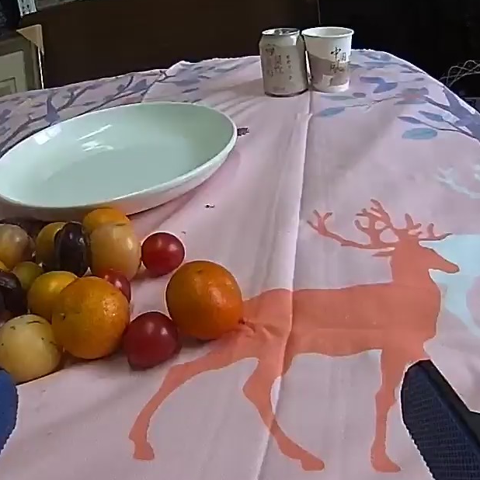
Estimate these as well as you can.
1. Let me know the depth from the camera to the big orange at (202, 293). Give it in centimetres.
25.9cm.
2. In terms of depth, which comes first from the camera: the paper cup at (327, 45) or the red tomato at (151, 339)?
The red tomato.
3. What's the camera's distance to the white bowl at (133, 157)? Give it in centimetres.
51.3cm.
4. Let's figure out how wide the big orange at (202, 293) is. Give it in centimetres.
4.2cm.
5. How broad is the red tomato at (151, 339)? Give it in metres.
0.032m.
